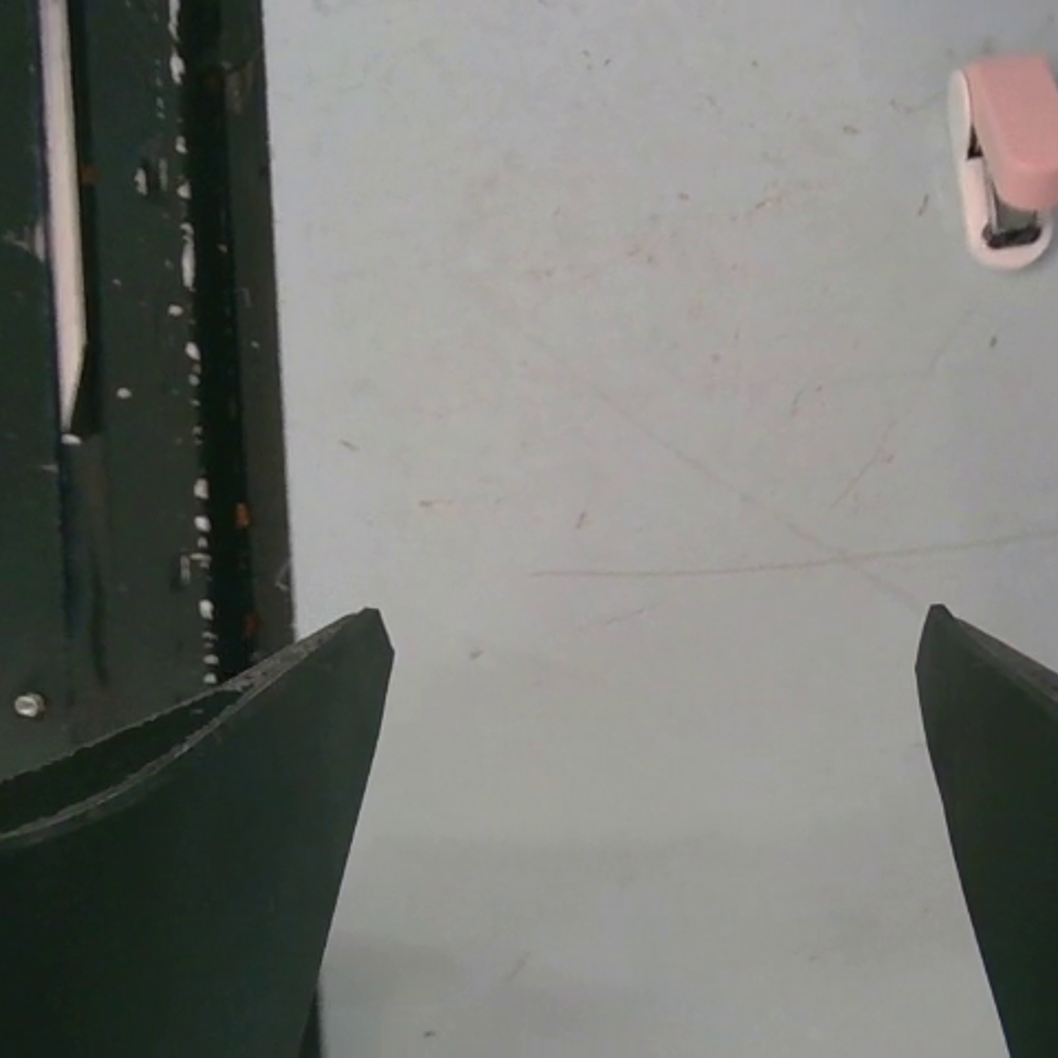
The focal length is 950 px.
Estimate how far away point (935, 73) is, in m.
0.329
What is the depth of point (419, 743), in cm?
35.7
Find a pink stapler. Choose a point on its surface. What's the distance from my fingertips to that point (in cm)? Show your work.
Where the fingertips would meet: at (648, 637), depth ≈ 14.9 cm
Pink stapler: at (1010, 122), depth ≈ 28.1 cm
Forward = object depth - fingertip depth = 28.1 - 14.9 = 13.2 cm
Right of the fingertips ≈ 10.6 cm
Down from the fingertips ≈ -13.8 cm
Straight-line distance = √(forward² + right² + down²) = √(13.2² + 10.6² + (-13.8)²) = 21.8 cm
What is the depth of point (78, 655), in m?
0.371
